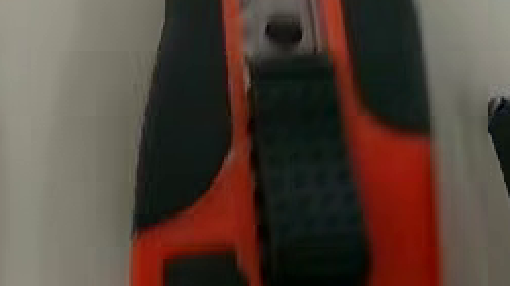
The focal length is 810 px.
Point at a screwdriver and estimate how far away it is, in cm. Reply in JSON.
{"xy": [286, 225], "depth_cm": 9.1}
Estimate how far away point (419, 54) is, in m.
0.103
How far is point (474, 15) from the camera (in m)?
0.120
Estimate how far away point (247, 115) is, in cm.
10.0
